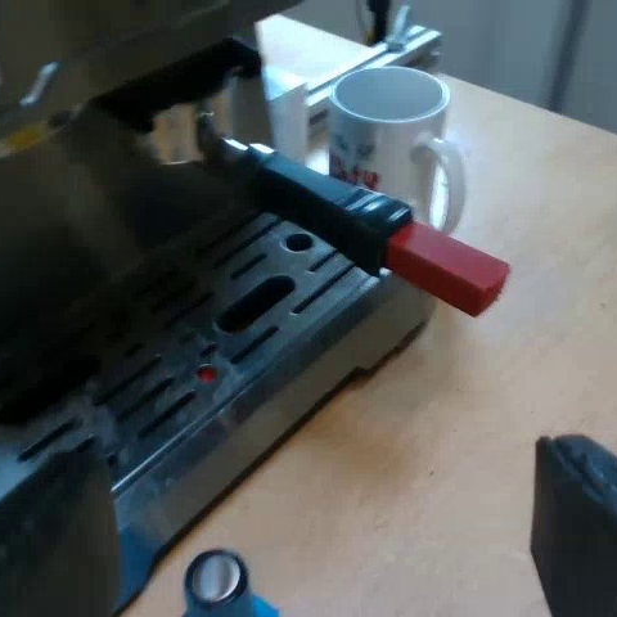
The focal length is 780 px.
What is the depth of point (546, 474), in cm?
11.4
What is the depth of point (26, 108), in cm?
22.7
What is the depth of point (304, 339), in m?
0.409
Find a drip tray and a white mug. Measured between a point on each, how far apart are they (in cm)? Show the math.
Drip tray: at (179, 373), depth ≈ 39.1 cm
White mug: at (366, 127), depth ≈ 50.5 cm
Difference in the image plane ≈ 18.4 cm
Depth difference = 50.5 - 39.1 = 11.4 cm
Total distance = √(difference in the image plane² + depth difference²) = √(18.4² + 11.4²) = 21.6 cm
